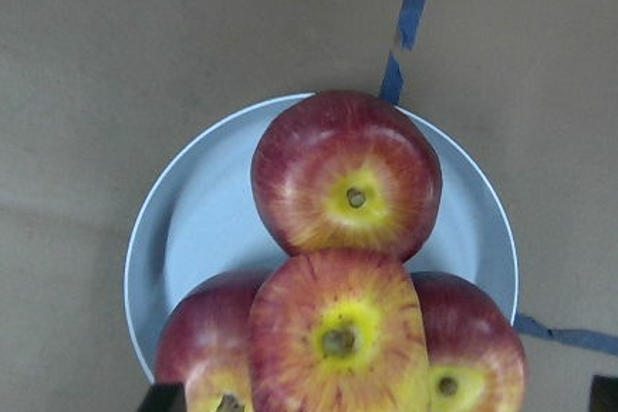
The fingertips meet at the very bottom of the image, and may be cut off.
the plate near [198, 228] distance along gripper axis (millimeters)	153
the apple near [347, 174] vertical alignment error from the gripper axis, hand camera (millimeters; use signs: + is up)	43
the plate L/R of the fingertips	left
the apple near [347, 174] distance along gripper axis (millimeters)	91
